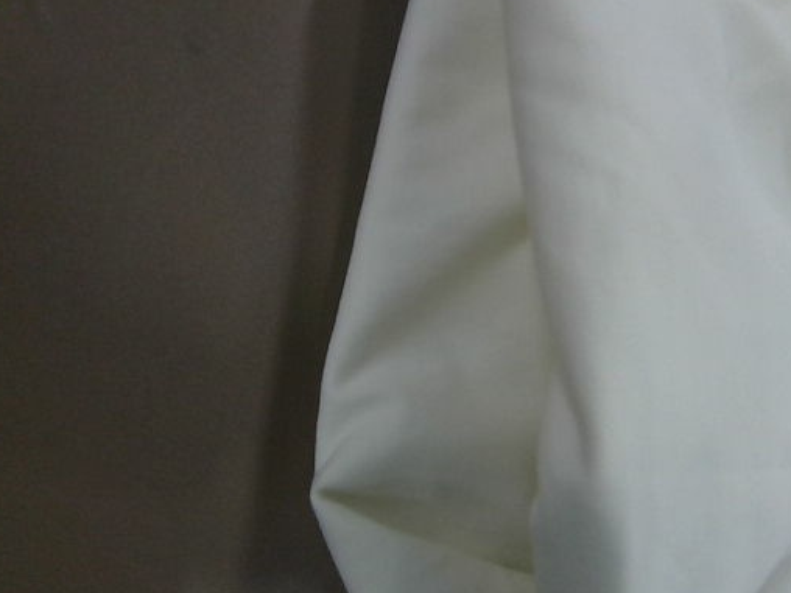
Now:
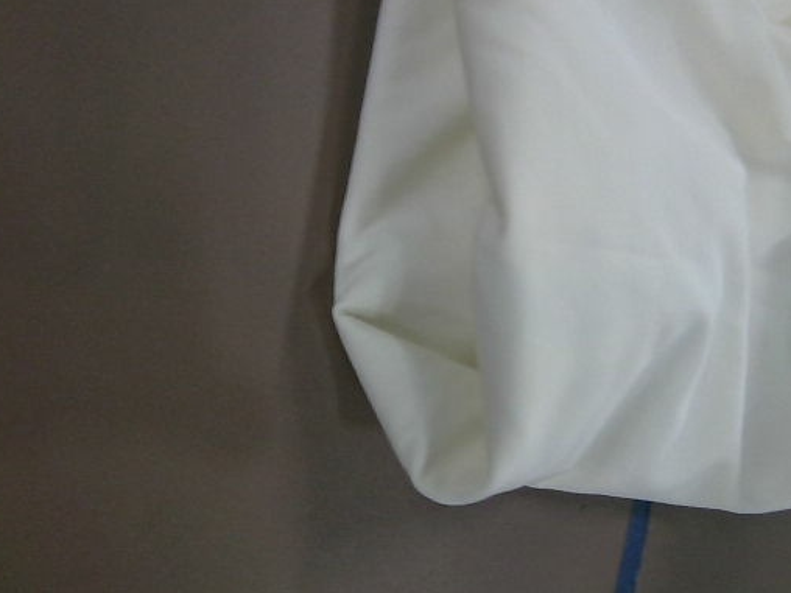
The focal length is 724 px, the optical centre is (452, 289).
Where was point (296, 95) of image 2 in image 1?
[271, 198]
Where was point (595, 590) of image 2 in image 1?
out of view
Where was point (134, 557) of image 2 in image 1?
out of view
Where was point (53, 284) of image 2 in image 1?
out of view
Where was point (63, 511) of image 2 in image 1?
out of view
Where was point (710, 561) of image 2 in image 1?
out of view
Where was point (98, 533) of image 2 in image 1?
out of view
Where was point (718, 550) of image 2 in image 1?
out of view
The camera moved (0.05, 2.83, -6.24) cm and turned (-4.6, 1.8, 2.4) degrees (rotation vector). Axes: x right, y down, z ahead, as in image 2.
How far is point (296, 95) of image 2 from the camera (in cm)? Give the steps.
Same point in image 1: (271, 198)
Lens distortion: small
With the camera's turn undone = (271, 198) rotated by (4.6, -1.8, -2.4) degrees = (239, 146)
Parallax in x = 239 - 296 = -57 px
Pixels from centre = 239 - 452 = -213 px
Depth = (focal length * move right - pixels from centre * move ahead) / parallax = (724 * 0.05 - (-213) * (-6.24)) / (-57) = (36.2 - 1329.12) / (-57) = -1292.92 / (-57) = 22.7 cm
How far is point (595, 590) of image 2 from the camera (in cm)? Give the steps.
Same point in image 1: out of view, so can't triangulate
Estimated depth: about 27.1 cm
